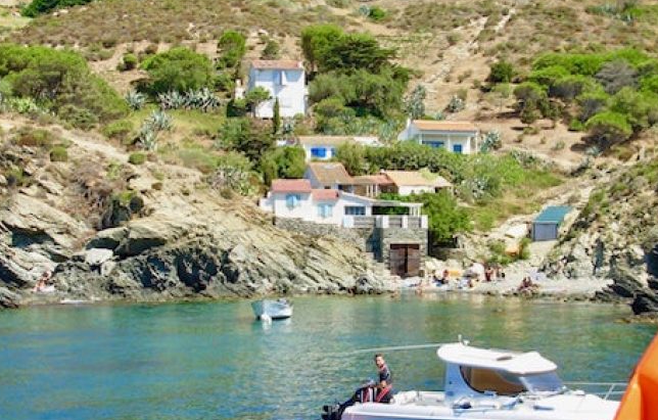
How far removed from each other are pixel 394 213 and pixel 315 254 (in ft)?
24.6

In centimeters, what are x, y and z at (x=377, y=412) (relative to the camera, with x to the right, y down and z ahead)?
(122, 508, 2805)

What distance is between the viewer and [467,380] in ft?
90.9

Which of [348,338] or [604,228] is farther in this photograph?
[604,228]

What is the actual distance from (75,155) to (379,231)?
2164cm

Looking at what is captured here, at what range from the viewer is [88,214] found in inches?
2877

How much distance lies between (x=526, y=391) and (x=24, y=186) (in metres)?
53.0

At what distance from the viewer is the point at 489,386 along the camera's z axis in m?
27.7

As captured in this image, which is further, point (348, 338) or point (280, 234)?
point (280, 234)

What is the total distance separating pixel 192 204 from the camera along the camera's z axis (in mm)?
72490

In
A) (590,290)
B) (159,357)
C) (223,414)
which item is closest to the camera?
(223,414)

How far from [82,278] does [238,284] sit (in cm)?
942

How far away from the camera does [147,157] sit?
7907cm

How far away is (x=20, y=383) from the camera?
37.8 meters

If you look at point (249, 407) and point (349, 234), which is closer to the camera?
point (249, 407)

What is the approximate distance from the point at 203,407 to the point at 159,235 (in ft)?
120

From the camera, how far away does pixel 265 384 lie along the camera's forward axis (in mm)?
37101

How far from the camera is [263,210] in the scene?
76115 mm

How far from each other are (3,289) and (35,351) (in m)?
20.3

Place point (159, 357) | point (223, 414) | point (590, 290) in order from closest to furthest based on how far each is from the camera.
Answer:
point (223, 414) < point (159, 357) < point (590, 290)

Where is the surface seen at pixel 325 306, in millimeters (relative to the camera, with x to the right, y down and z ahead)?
(-200, 5439, 63272)

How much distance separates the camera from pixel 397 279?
244 ft

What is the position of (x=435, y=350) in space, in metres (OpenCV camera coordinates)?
(4.13, 5.41, 43.07)
